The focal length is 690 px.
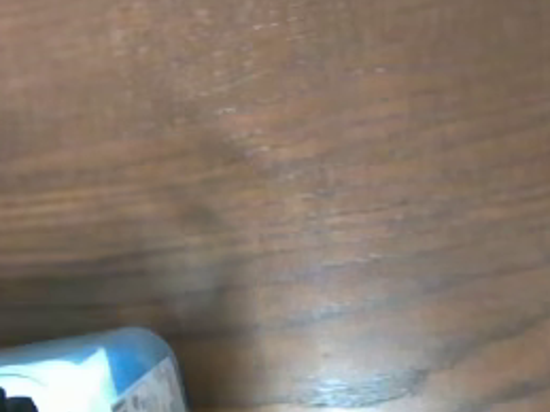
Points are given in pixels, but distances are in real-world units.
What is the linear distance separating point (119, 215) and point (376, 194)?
0.10 meters

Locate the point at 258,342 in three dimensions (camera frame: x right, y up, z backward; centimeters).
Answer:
(-0.6, -5.4, -27.6)

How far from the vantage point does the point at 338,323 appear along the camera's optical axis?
26.7 cm

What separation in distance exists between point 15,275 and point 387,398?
15.9 centimetres

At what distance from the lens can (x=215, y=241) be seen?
0.910 ft

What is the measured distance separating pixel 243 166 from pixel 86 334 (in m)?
0.10

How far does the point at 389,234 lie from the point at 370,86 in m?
0.06

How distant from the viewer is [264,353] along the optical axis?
27.5 cm

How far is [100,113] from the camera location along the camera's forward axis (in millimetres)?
286

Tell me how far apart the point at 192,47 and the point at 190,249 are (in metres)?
0.08

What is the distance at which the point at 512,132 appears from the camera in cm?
24.6

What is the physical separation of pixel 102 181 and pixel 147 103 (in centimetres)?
3.6

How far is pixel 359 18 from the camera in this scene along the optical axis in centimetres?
25.8

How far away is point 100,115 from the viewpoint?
0.937 ft

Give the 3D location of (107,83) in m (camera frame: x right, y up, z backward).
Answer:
(-0.064, 0.048, -0.284)

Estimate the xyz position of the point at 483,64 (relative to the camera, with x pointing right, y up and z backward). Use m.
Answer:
(0.077, 0.053, -0.248)

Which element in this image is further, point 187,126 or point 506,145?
point 187,126

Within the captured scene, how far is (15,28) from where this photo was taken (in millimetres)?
292

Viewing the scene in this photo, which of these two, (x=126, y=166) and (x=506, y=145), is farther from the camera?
(x=126, y=166)

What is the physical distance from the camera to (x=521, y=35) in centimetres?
24.3
